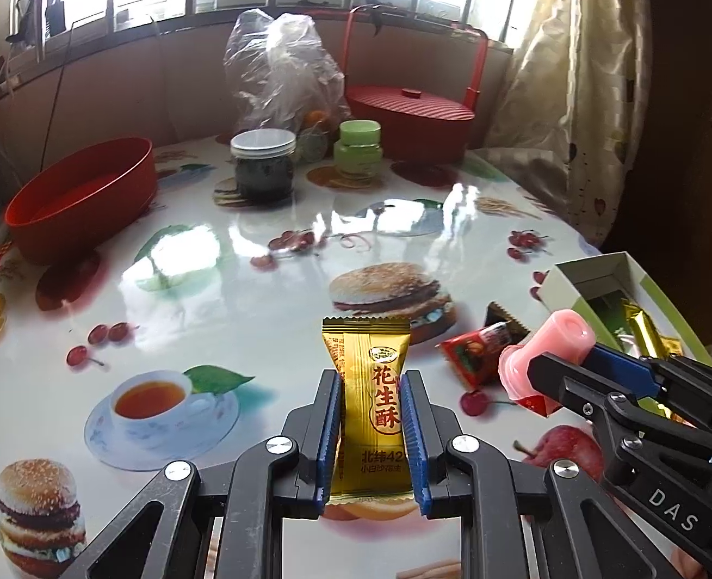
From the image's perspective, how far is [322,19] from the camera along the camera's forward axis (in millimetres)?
433

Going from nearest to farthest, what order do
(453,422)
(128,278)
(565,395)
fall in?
(453,422) < (565,395) < (128,278)

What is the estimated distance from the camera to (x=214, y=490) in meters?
0.064

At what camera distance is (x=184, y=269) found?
0.253 metres

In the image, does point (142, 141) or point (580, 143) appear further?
point (580, 143)

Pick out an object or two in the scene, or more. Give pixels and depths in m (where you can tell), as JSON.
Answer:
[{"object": "gold peanut-candy packet", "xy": [370, 393], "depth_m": 0.118}, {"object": "plastic bag", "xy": [282, 72], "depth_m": 0.340}, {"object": "red lidded basket", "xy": [414, 115], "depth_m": 0.398}, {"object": "red bowl", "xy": [82, 197]}, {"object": "dark jar", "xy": [262, 164], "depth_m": 0.317}, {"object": "round table", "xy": [239, 278], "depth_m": 0.251}]

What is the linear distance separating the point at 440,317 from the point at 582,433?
139mm

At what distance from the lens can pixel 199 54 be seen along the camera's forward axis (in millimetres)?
395

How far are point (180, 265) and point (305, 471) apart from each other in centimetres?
23.8

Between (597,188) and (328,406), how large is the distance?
0.776 metres

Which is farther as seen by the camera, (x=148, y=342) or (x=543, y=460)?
(x=148, y=342)

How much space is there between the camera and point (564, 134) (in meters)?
0.573

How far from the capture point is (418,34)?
51.0cm

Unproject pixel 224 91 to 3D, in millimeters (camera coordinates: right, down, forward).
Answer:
(-219, -327, 454)

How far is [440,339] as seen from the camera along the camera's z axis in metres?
0.227

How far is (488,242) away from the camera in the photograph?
1.046 feet

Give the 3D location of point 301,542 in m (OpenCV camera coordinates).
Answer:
(-0.028, 0.124, 0.129)

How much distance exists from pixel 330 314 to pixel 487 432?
131 millimetres
